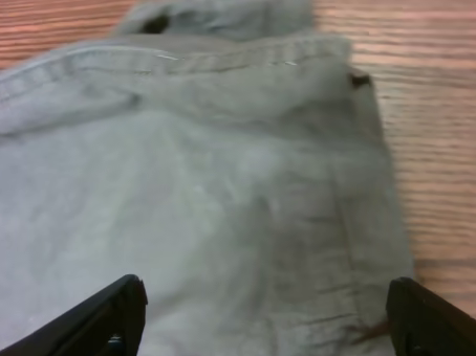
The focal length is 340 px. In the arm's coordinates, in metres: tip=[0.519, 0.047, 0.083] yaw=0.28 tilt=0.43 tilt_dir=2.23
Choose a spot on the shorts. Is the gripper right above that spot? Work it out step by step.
Shorts: at (195, 194)
Where the gripper would land: (293, 231)
Error right in the image ≈ -0.055 m
Error up in the image ≈ 0.018 m
Image right, in the arm's axes = (cos(yaw), sin(yaw)) = (cos(0.28), sin(0.28)) = (0.961, 0.276)
Image up, in the arm's axes = (-sin(yaw), cos(yaw)) = (-0.276, 0.961)
Move = error right · image right + error up · image up = -0.055 · (0.961, 0.276) + 0.018 · (-0.276, 0.961) = (-0.058, 0.002) m
New position = tip + move = (0.519, 0.047) + (-0.058, 0.002) = (0.461, 0.049) m
Distance to move = √((-0.058)² + 0.002²) = 0.058 m
Lined up (within 0.02 m)? 0.058 ≥ 0.02, so no
